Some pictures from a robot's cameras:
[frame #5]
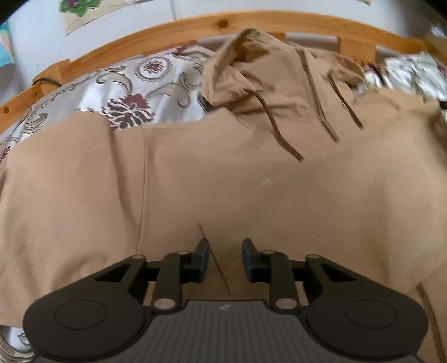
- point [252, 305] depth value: 5.9cm
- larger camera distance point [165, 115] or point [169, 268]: point [165, 115]
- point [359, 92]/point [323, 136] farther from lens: point [359, 92]
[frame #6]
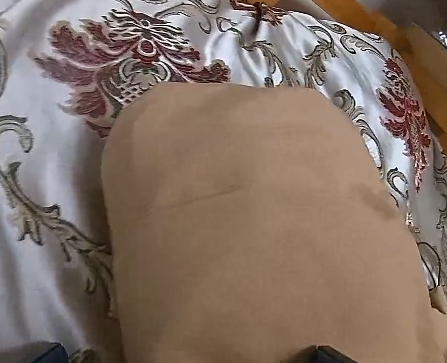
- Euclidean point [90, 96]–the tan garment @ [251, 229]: 15.2cm
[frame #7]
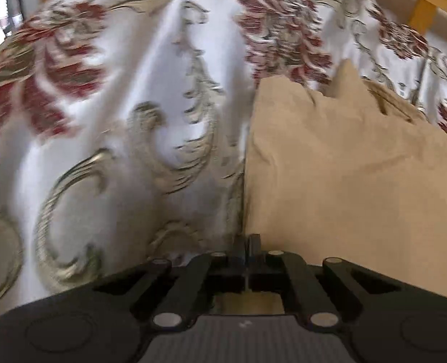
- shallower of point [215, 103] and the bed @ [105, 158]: the bed @ [105, 158]
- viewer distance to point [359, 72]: 30.6cm
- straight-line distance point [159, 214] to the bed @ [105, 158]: 4.3cm
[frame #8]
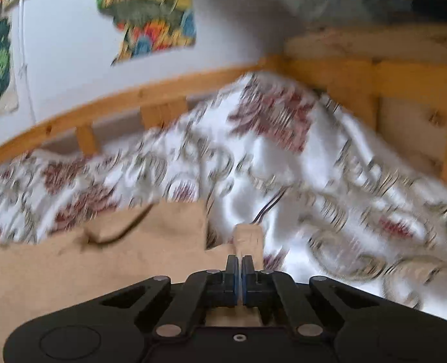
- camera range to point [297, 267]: 17.9cm
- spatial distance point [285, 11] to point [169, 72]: 37.9cm
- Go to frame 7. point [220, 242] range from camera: 17.4cm
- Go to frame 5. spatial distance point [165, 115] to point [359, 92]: 32.2cm
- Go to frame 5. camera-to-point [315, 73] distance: 22.7cm
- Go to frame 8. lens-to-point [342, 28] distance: 31.8cm
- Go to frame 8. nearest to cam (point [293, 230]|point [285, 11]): point [293, 230]
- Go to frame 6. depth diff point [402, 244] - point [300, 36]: -27.8cm
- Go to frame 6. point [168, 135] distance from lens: 19.3cm
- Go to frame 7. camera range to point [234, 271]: 9.9cm
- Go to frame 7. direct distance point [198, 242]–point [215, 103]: 10.3cm
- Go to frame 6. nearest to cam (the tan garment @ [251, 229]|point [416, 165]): the tan garment @ [251, 229]
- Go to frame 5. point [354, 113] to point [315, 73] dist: 7.9cm
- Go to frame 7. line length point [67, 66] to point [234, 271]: 15.8cm
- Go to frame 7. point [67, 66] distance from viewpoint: 14.1cm
